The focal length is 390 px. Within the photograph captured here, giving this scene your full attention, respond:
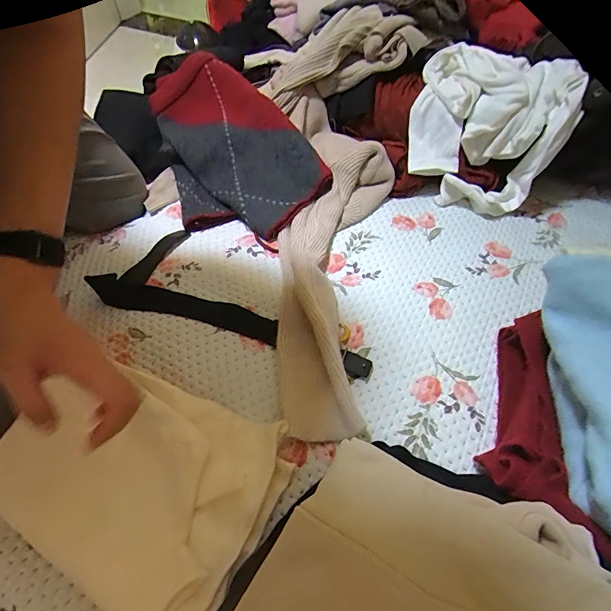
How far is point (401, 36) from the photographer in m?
0.69

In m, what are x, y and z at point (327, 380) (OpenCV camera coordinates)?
(0.025, 0.086, 0.447)

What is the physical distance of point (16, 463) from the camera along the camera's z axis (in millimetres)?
367

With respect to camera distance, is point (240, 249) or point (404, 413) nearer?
point (404, 413)

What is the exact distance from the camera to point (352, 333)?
51.1 centimetres

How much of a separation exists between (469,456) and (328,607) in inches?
10.06

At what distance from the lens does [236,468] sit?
402mm

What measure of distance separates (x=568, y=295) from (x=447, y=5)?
60.7cm

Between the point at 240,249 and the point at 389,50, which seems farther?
the point at 389,50

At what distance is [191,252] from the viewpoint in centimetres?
60.2

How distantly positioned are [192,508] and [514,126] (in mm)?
725

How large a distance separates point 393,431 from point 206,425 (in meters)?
0.21

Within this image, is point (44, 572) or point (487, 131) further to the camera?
point (487, 131)

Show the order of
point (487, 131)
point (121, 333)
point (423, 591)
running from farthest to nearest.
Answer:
1. point (487, 131)
2. point (121, 333)
3. point (423, 591)

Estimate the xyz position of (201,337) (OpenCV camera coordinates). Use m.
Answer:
(-0.135, 0.042, 0.508)

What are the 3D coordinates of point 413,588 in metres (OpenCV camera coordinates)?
(0.063, 0.164, 0.226)

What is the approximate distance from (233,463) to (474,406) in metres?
0.28

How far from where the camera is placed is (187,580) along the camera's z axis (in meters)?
0.34

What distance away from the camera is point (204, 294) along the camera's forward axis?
558 millimetres

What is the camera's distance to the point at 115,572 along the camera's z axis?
339mm

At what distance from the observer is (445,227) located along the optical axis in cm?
64.5

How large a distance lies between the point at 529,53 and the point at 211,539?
919 millimetres

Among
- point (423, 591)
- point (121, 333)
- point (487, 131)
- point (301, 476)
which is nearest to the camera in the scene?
point (423, 591)
